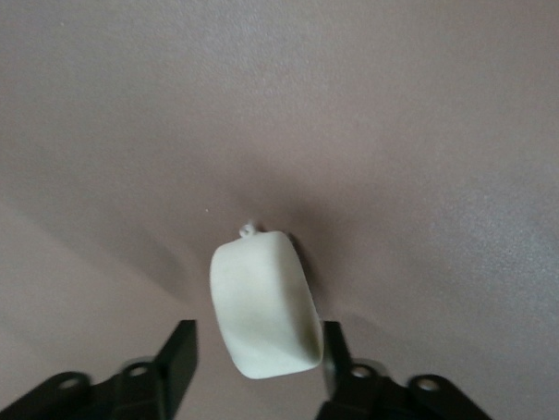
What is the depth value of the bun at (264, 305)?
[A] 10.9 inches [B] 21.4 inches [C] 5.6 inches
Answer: C
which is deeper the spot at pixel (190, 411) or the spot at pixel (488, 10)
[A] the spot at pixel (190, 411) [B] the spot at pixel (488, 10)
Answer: A
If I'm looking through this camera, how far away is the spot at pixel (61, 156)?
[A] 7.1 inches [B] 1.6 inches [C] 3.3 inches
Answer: A
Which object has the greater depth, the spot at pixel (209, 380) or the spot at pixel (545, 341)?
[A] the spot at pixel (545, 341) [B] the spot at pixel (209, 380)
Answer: B
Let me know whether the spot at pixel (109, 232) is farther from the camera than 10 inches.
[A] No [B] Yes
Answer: A
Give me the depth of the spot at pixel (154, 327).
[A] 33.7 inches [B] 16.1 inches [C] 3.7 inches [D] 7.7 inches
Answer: D
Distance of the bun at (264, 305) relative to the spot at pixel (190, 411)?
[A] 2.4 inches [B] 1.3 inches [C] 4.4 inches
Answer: C
